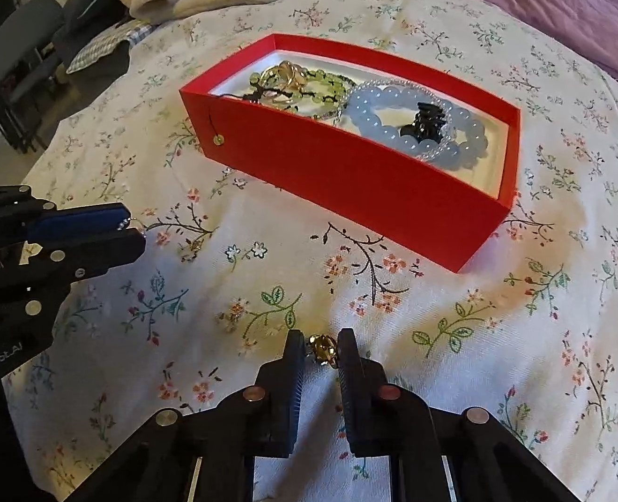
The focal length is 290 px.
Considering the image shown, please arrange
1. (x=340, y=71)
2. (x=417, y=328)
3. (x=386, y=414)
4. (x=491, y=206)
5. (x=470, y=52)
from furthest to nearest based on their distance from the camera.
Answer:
(x=470, y=52) → (x=340, y=71) → (x=417, y=328) → (x=491, y=206) → (x=386, y=414)

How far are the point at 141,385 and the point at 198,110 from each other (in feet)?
0.504

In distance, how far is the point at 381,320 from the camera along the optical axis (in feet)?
0.424

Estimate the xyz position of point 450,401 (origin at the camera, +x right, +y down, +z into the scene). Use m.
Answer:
(0.063, 0.067, 0.106)

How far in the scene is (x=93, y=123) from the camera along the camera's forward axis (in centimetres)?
27.0

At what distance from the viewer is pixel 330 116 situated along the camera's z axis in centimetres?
14.5

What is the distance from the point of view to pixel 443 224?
0.115 m

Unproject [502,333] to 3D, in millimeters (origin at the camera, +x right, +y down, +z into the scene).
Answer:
(95, 40, 114)

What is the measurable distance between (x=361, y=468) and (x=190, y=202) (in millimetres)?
171

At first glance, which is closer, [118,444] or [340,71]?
[118,444]

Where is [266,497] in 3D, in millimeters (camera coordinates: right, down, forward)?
(-20, 106, 90)

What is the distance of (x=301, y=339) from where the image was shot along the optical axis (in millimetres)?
110

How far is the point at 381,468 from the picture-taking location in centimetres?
9.5

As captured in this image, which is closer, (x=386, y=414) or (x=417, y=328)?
(x=386, y=414)

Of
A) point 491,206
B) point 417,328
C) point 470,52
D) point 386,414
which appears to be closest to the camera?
point 386,414

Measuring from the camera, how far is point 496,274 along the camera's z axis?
0.132 m

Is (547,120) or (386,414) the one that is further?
(547,120)

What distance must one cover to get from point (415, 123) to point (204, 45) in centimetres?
38.5

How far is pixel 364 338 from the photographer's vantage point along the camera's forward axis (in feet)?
0.414

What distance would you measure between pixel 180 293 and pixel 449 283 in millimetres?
140

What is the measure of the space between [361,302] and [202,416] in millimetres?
89

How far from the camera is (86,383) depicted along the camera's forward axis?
0.116 m

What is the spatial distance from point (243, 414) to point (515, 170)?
5.36 inches
